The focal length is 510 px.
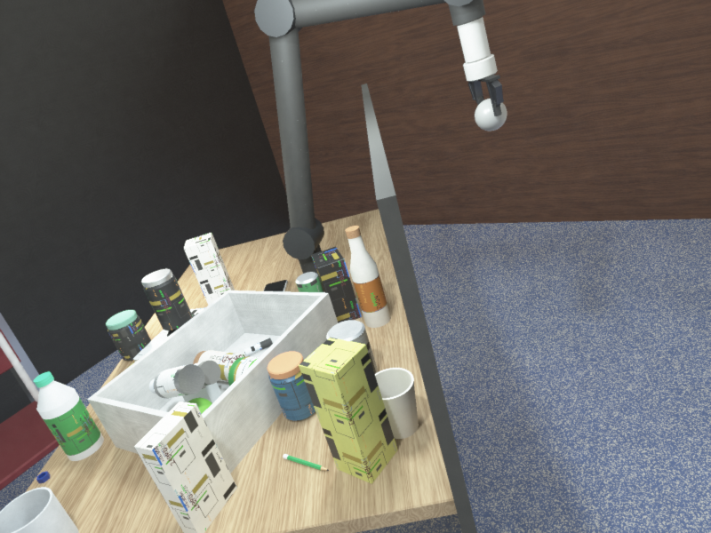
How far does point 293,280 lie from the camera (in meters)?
1.51

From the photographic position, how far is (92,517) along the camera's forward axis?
0.84 meters

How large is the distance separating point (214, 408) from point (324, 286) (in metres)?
0.41

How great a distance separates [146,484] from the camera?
34.71 inches

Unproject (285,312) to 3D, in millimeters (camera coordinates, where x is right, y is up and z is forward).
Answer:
(-159, -105, 1172)

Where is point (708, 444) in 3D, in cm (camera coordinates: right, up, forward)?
(116.6, -58.8, 169.3)

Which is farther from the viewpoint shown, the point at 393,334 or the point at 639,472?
the point at 639,472

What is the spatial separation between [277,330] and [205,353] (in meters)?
0.18

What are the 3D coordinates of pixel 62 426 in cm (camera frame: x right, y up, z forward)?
(-54.9, -30.1, 96.1)

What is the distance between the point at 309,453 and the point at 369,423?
165mm

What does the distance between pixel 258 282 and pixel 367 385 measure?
901mm

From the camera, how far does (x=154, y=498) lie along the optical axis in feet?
2.77

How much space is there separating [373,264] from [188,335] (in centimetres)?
44.0

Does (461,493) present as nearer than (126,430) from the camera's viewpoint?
Yes

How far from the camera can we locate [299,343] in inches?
39.76

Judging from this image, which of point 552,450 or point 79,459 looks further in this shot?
point 552,450

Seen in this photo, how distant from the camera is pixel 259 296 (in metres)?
1.19

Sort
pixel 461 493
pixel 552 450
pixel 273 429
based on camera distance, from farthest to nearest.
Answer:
pixel 552 450
pixel 273 429
pixel 461 493

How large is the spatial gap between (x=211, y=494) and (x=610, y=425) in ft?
5.26

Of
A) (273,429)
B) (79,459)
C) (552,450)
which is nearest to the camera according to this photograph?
(273,429)

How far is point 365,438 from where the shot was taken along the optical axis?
73.5 cm

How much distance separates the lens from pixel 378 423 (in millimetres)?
756

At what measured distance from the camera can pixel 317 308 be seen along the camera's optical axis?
1060mm
